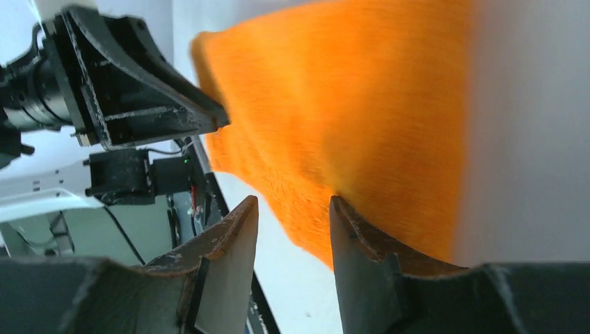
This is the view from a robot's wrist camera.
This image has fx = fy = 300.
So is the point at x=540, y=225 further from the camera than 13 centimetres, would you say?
no
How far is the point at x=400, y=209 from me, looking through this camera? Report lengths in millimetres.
~118 millimetres
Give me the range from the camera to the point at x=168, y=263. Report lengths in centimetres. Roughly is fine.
~7 centimetres
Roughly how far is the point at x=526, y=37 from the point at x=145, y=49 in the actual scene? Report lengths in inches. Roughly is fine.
~10 inches
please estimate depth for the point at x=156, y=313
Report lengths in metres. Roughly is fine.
~0.04 metres
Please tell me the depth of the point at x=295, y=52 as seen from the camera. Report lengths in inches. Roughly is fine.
~6 inches
